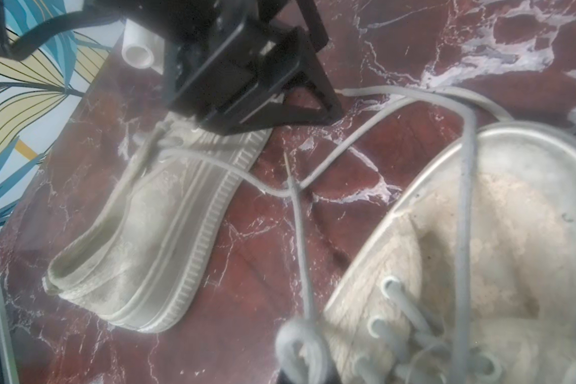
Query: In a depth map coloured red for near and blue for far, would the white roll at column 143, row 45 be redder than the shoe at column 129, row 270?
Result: No
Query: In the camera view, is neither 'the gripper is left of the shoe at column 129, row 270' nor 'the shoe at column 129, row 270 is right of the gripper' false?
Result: No
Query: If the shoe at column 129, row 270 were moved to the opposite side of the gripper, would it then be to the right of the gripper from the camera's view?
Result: Yes
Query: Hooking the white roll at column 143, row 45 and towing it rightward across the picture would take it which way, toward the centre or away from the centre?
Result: Toward the centre
